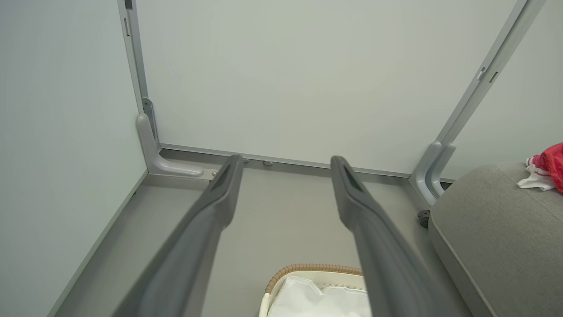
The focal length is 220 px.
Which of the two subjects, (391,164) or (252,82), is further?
(391,164)

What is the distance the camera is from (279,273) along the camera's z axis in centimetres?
39.6

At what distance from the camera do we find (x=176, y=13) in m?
0.510

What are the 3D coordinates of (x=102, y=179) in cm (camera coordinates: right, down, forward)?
(-36.6, 4.3, 43.6)

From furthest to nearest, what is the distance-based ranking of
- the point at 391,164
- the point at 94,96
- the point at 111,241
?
the point at 391,164
the point at 111,241
the point at 94,96

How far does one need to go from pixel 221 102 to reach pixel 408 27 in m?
0.551

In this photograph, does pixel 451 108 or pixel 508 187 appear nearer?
pixel 508 187

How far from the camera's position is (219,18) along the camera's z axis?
1.709ft

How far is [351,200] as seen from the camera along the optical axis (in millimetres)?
81

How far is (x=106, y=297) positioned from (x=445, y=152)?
1.067 metres

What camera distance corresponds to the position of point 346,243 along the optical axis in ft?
2.122

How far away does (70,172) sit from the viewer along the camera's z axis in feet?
1.150

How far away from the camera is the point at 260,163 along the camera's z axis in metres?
0.866

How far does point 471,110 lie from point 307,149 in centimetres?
55.5

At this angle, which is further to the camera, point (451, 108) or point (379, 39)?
point (451, 108)

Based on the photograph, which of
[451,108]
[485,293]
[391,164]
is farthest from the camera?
[391,164]

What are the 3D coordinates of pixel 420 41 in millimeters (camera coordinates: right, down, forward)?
(376, -317, 569)

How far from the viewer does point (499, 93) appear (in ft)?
2.175

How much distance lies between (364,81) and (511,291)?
573mm

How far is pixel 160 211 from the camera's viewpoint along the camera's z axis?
0.626 metres

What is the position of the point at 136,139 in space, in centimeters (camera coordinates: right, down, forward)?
(-36.7, -4.8, 54.5)

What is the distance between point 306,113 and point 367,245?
0.640 metres

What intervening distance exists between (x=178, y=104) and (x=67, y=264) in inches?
17.99
